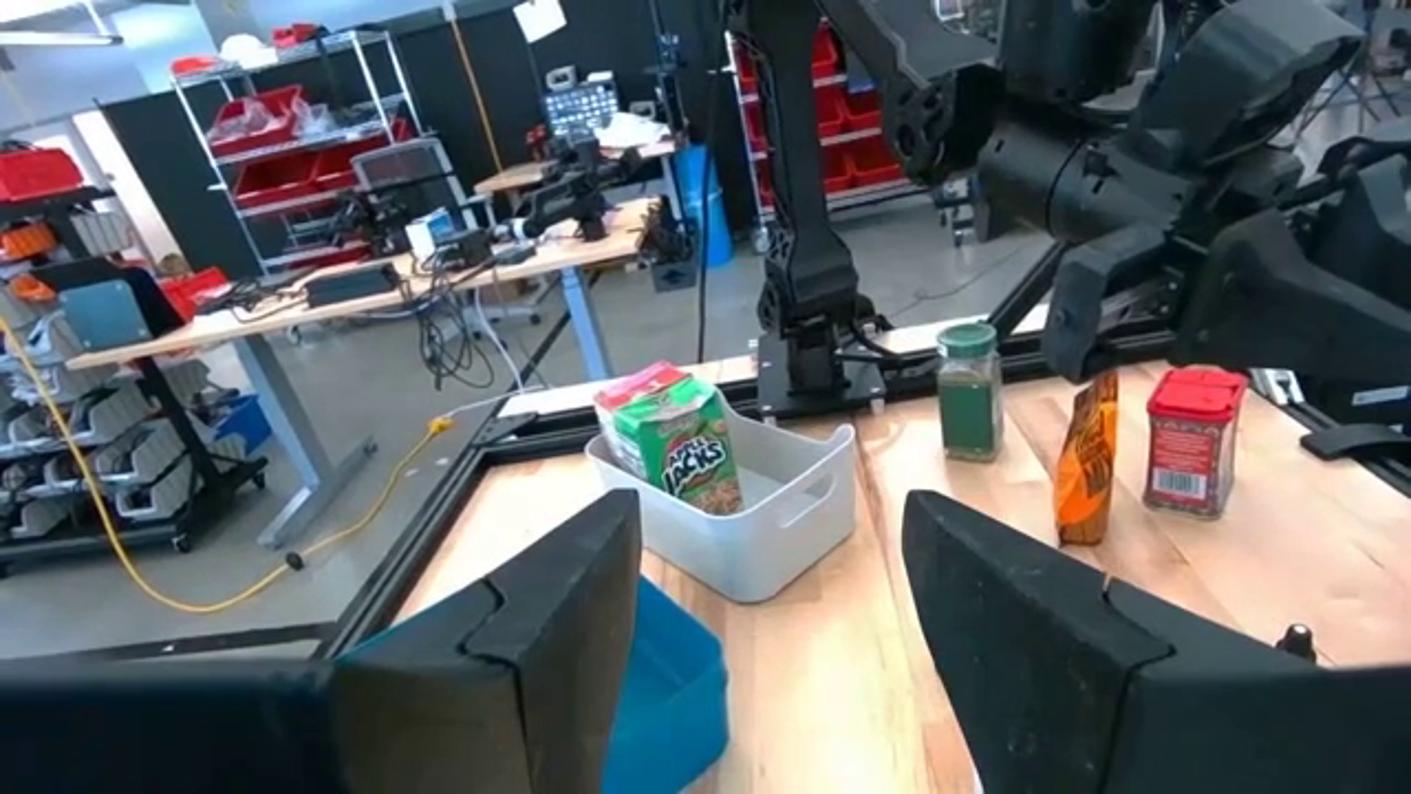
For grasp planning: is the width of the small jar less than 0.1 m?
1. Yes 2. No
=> 1
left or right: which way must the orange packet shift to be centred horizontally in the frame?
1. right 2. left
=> 2
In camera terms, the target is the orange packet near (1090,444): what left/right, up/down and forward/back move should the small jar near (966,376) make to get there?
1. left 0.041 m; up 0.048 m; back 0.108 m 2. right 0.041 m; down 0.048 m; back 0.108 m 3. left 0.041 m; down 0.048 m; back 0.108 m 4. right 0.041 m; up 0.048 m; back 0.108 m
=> 2
